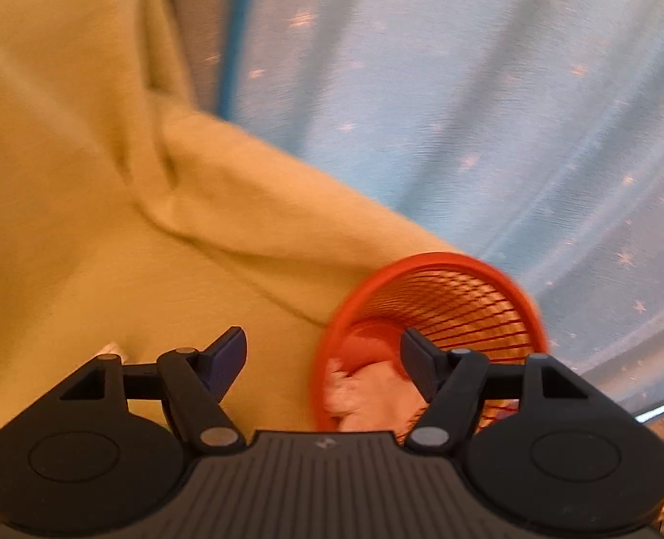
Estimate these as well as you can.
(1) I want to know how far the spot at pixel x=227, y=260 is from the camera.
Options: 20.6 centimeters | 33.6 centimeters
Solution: 33.6 centimeters
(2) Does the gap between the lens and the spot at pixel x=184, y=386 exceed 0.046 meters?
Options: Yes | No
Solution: Yes
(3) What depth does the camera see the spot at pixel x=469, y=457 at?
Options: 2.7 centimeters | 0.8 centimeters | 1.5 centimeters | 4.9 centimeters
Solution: 4.9 centimeters
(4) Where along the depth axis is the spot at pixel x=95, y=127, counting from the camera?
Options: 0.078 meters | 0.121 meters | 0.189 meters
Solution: 0.189 meters
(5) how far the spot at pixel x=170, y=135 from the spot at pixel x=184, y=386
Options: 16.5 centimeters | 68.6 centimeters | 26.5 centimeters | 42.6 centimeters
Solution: 26.5 centimeters
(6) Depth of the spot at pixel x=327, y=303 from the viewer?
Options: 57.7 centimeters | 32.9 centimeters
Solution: 32.9 centimeters
